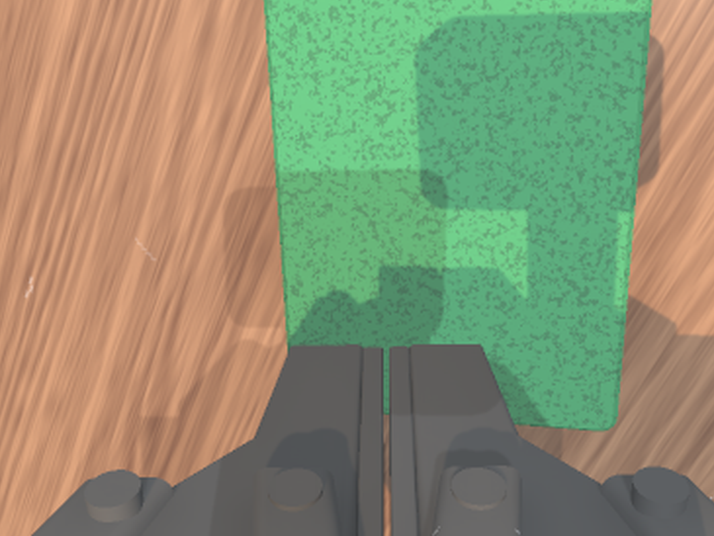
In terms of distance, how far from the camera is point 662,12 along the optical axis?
0.162 metres

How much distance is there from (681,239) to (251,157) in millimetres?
93

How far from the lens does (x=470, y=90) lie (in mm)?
142

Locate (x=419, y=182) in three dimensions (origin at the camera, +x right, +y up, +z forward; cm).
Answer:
(1.1, 1.5, 15.0)

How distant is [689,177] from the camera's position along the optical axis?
173 mm

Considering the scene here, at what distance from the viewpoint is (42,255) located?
212 mm

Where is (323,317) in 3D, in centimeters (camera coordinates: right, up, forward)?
(-0.6, -0.9, 16.5)

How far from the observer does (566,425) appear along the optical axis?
163 mm

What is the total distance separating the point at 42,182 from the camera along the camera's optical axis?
0.204m

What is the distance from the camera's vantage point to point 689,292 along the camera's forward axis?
0.182 meters

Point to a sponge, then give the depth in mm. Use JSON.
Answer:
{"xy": [462, 120], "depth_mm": 144}

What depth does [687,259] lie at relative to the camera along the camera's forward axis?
0.179 metres
